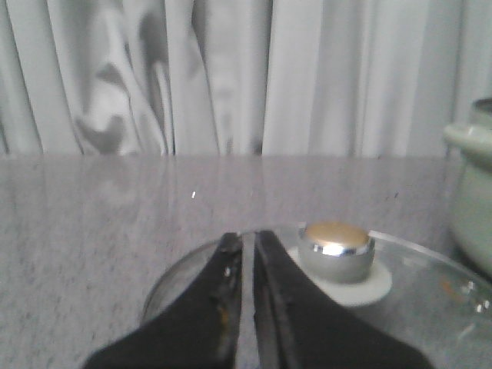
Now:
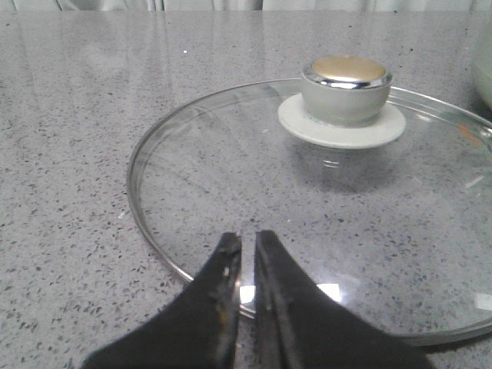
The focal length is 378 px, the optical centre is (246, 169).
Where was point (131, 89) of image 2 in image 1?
[144, 233]
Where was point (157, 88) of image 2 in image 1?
[168, 232]
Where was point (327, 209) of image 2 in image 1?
hidden
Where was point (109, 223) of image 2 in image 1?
out of view
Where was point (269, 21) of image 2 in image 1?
[268, 165]
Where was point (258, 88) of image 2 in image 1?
hidden
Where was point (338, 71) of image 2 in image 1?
[329, 236]
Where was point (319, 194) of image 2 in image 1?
hidden
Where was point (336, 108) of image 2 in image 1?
[329, 267]
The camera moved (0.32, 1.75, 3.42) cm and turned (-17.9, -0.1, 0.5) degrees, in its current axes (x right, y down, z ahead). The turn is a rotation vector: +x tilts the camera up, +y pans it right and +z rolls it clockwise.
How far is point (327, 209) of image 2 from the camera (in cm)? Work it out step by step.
Match in image 1: hidden, so can't triangulate
Depth by eye ≈ 20.3 cm
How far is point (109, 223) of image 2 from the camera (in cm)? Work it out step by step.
Match in image 1: out of view, so can't triangulate
Depth by eye ≈ 19.5 cm
